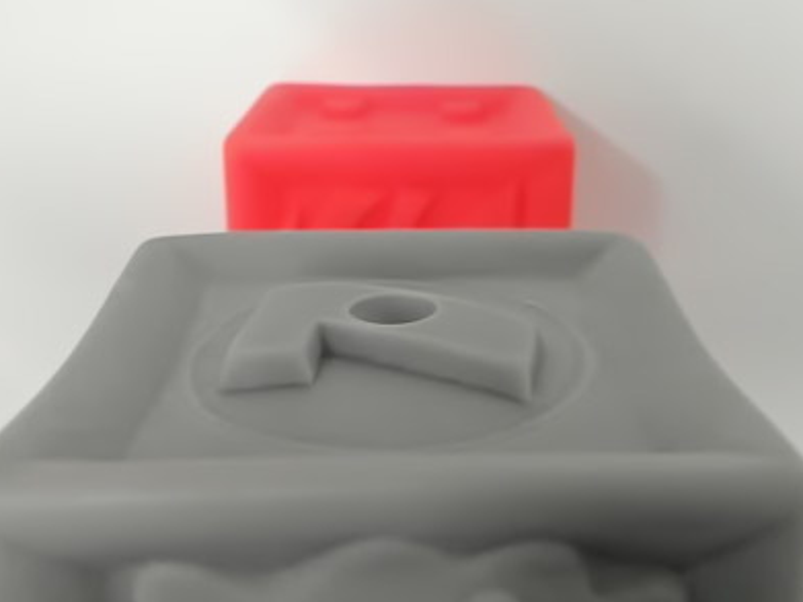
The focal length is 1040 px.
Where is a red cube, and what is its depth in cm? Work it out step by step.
Position in the image: (321, 155)
Opposite edges: (224, 157), (571, 157)
Size in the image = 571 - 224 = 347 px
Real size ≈ 5.3 cm
Depth = focal length · real size / size in the image = 1040 · 5.3 / 347 = 15.9 cm
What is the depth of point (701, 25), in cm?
20.4
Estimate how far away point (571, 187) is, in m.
0.163
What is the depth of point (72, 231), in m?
0.216
